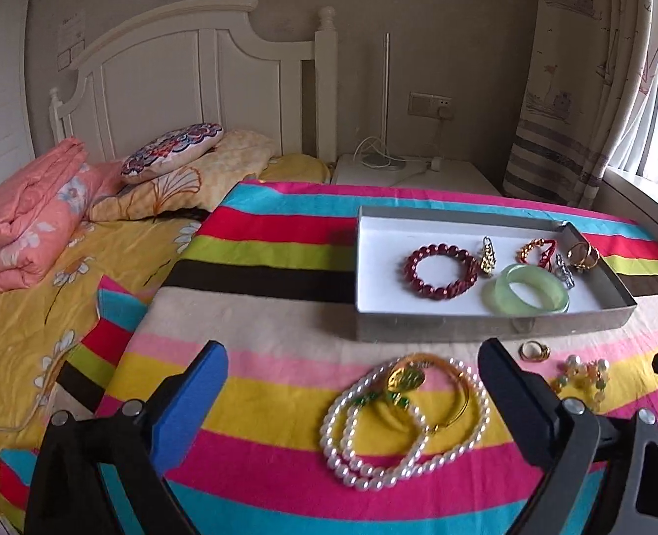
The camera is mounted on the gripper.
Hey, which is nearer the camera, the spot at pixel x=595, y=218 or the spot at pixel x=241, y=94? The spot at pixel x=595, y=218
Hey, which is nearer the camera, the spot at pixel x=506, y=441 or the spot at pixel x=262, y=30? The spot at pixel x=506, y=441
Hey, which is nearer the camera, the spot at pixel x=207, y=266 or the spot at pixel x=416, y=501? The spot at pixel x=416, y=501
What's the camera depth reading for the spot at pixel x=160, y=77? 90.8 centimetres
